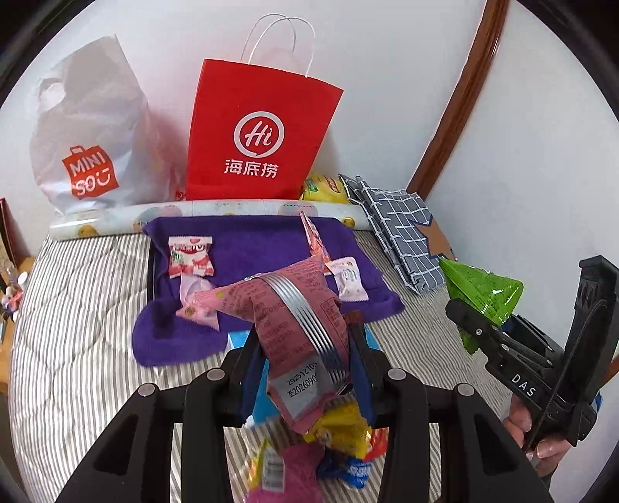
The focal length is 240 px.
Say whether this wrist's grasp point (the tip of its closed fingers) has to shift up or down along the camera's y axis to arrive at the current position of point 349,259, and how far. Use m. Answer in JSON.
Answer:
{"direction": "up", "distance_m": 0.051}

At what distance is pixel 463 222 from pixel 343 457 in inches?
27.19

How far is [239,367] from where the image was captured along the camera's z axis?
0.082 meters

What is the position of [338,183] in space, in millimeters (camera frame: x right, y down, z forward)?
(83, -212, 565)

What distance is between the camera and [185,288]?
0.828 ft

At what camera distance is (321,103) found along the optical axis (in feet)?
1.051

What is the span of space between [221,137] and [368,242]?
0.361 m

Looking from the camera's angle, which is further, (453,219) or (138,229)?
(453,219)

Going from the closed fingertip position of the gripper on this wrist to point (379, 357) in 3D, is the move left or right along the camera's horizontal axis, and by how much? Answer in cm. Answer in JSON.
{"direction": "right", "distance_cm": 3.0}

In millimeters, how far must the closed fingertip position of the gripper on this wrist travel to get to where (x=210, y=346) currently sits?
137

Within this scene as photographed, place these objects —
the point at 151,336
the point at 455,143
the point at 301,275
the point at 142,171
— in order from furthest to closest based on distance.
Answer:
the point at 455,143 > the point at 142,171 > the point at 151,336 > the point at 301,275

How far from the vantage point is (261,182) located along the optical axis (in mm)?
406

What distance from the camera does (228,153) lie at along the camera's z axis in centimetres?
34.6

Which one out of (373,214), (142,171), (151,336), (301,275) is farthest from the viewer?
(373,214)

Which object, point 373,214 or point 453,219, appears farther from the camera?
point 453,219

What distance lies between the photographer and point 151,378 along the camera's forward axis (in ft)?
0.628

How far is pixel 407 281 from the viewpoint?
0.438m

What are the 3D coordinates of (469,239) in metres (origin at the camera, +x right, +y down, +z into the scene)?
(0.489, -0.089, 0.586)

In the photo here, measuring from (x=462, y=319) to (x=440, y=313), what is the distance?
30.9 centimetres

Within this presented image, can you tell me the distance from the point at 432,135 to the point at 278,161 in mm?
553

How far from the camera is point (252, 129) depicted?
0.327 m

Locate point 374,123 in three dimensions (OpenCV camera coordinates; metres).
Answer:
(0.179, -0.378, 0.517)

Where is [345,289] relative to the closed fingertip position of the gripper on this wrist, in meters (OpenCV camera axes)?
(0.060, -0.005, 0.217)

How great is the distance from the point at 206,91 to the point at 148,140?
0.372 feet

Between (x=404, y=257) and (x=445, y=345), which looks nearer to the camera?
(x=445, y=345)

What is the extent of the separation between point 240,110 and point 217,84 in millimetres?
59

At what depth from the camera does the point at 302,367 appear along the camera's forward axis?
0.318 feet
